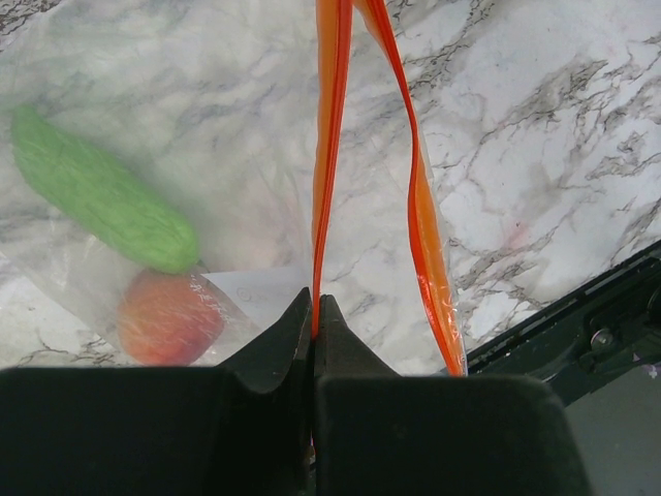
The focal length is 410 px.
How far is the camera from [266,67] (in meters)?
0.28

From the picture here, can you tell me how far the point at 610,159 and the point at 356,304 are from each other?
0.923 ft

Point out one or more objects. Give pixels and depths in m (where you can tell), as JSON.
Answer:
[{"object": "strip", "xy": [328, 155]}, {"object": "bag", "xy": [249, 124], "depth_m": 0.283}, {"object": "green cucumber", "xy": [104, 197], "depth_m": 0.265}, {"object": "red-orange round fruit", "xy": [170, 315], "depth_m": 0.311}]

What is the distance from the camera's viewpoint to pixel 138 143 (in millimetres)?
268

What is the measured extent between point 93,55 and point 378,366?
0.882 ft

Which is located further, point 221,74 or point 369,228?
point 369,228

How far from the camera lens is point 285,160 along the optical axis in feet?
0.98

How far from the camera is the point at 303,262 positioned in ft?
1.08

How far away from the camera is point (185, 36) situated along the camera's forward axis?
0.838ft

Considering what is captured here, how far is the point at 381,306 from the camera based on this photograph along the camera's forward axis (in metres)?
0.36

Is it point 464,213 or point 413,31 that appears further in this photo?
point 464,213

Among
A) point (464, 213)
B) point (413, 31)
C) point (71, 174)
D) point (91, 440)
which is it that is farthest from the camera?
point (464, 213)

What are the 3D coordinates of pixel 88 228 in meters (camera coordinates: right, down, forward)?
(-0.167, -0.016, 0.273)

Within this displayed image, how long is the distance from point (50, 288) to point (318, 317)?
10.10 inches

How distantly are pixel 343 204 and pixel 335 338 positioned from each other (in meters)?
0.23

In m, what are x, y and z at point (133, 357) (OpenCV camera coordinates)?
(-0.156, 0.081, 0.315)

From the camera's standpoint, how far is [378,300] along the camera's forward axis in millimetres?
360

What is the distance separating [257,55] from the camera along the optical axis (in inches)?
10.66
